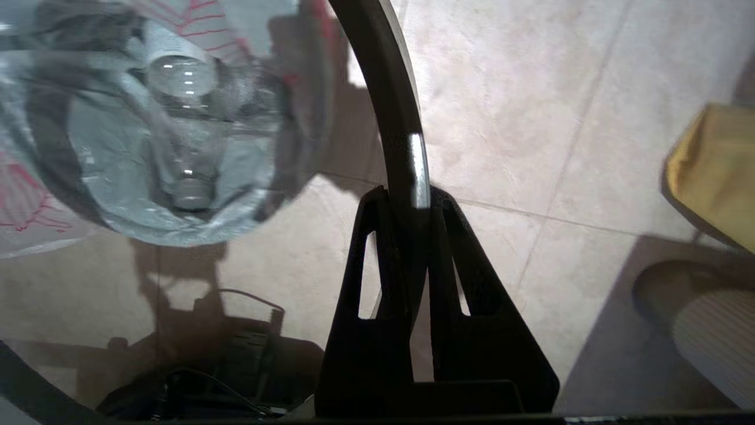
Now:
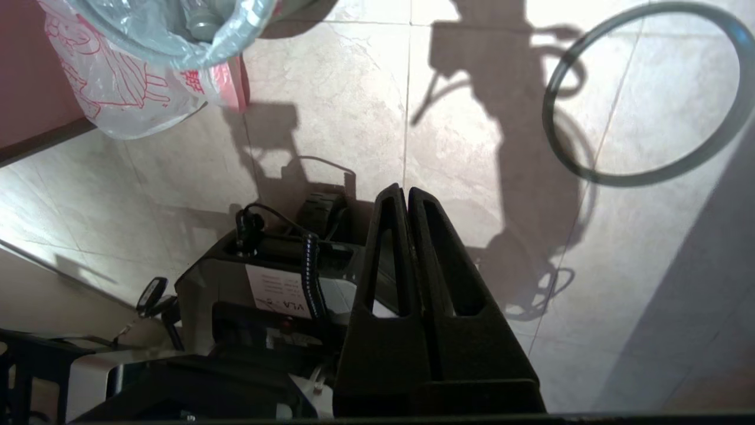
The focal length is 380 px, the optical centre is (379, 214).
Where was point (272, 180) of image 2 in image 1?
[179, 313]
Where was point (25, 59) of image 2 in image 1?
out of view
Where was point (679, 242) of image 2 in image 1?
[567, 376]
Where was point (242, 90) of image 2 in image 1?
hidden
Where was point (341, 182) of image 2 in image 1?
[266, 317]
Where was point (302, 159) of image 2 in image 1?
[223, 292]
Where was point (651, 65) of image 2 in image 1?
[553, 240]
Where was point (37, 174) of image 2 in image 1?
out of view
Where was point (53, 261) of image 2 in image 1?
out of view
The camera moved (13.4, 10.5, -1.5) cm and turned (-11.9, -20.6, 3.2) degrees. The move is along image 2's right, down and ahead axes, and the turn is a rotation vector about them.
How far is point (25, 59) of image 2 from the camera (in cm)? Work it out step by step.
Same point in image 1: out of view, so can't triangulate
Depth ~ 61.4 cm
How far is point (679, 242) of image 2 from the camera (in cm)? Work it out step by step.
Same point in image 1: (567, 376)
Lens distortion: small
Without the rotation = (567, 376) rotated by (11.9, 20.6, -3.2) degrees = (770, 305)
Disparity in x = 770 - 679 = 91 px
Pixels from centre = 770 - 379 = 391 px
Depth = (focal length * move right - pixels from centre * move ahead) / disparity = (380 * 13.4 - 391 * (-1.5)) / 91 = (5092 - (-586.5)) / 91 = 5678.5 / 91 = 62.4 cm
